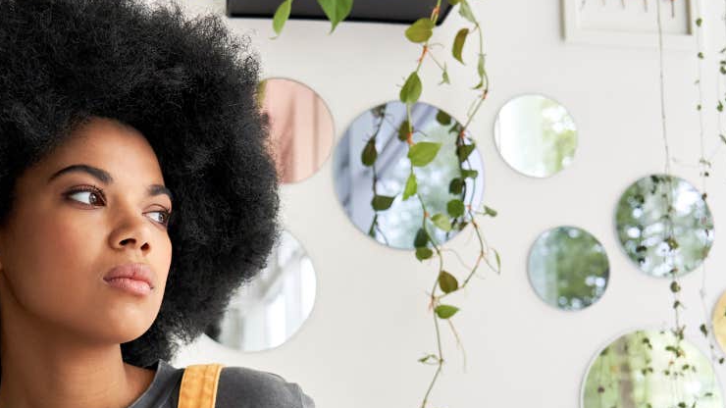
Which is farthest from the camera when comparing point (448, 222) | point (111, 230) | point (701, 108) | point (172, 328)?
point (701, 108)

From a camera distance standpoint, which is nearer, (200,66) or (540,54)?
(200,66)

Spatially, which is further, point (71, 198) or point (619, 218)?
point (619, 218)

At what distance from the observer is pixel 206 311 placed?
1546 millimetres

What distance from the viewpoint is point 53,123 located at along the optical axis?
1262 mm

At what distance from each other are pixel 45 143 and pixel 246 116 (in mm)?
322

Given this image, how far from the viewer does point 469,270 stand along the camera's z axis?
78.6 inches

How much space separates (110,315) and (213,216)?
307 mm

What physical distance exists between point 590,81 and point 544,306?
0.47 metres

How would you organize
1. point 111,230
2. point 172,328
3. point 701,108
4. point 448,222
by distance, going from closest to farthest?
point 111,230, point 172,328, point 448,222, point 701,108

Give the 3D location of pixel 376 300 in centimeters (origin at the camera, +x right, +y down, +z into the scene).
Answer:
(2, 18, 194)

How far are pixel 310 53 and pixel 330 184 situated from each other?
0.85 ft

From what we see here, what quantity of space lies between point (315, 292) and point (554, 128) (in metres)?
0.59

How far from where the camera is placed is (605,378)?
204 cm

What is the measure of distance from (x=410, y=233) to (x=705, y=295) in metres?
0.65

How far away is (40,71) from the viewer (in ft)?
4.20

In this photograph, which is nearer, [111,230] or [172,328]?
[111,230]

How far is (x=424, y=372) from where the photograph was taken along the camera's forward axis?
1.94 metres

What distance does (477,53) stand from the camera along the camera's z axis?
6.80ft

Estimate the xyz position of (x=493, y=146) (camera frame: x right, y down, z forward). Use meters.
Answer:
(0.26, -0.11, 2.05)

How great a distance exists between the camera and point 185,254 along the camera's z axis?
1.48 m

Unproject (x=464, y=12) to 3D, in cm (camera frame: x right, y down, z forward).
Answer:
(16, -31, 169)

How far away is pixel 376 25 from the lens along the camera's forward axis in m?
2.02
